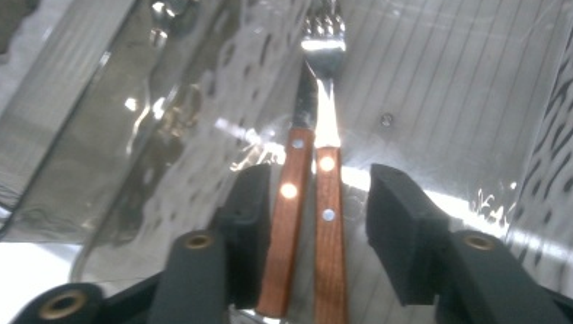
- Do you think pixel x=6, y=295 or pixel x=243, y=304 is closer to the camera?
- Pixel x=243, y=304.
- Is it the case that pixel x=314, y=18 is closer to the camera than pixel x=358, y=294?
- No.
- How much farther from the camera is pixel x=233, y=137 than pixel x=413, y=185?
- 4.1 inches.
- What's the range from the camera to pixel x=316, y=111?
- 7.3 inches.
